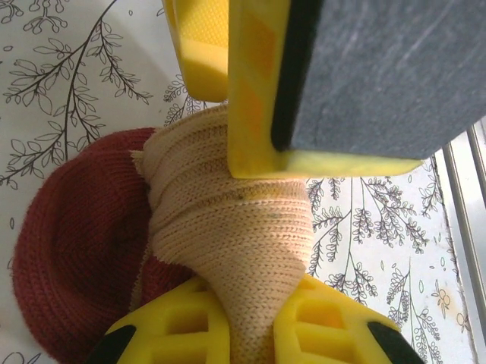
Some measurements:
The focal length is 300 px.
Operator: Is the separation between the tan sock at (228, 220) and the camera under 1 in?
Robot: no
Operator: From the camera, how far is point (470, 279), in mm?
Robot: 171
